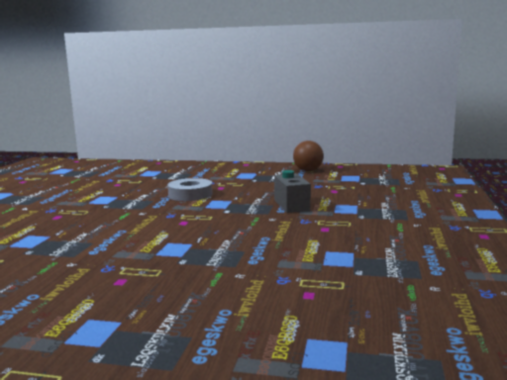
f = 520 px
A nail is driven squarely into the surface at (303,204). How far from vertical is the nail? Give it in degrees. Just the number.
90
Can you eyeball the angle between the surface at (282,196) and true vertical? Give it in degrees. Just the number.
0
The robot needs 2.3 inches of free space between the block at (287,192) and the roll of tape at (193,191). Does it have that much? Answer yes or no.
yes
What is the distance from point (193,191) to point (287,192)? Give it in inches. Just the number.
6.2
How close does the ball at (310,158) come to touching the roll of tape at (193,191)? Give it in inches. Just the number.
7.5
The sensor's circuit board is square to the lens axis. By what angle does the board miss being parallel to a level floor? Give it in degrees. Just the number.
75
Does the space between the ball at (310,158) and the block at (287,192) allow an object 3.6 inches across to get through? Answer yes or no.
yes
